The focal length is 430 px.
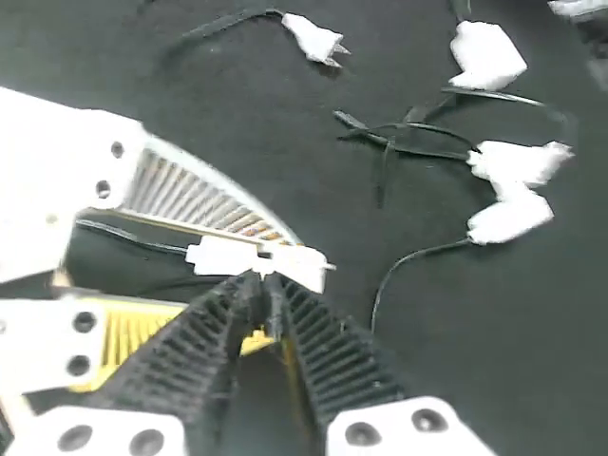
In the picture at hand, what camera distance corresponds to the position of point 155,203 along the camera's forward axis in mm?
127

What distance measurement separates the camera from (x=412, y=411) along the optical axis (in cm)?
7.8

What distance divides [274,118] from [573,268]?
11.49 inches

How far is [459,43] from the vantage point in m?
0.387

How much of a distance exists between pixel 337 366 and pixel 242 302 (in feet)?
0.102

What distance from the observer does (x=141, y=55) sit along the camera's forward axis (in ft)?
1.093

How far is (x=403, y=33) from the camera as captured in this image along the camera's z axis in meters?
0.393

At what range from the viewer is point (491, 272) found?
1.191 ft

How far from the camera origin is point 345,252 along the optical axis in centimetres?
33.7

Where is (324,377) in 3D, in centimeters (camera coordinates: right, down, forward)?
(0.5, 3.3, 9.0)

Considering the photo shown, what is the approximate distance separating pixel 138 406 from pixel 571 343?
395mm

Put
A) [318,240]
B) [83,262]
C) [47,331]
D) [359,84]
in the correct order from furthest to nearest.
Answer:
1. [359,84]
2. [318,240]
3. [83,262]
4. [47,331]

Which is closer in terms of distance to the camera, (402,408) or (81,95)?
(402,408)

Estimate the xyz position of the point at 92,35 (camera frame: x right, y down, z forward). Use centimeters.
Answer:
(-15.6, -14.1, 32.8)

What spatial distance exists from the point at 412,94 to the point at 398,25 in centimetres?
6.8

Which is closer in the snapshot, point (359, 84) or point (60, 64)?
point (60, 64)

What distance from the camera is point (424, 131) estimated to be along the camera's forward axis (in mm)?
375
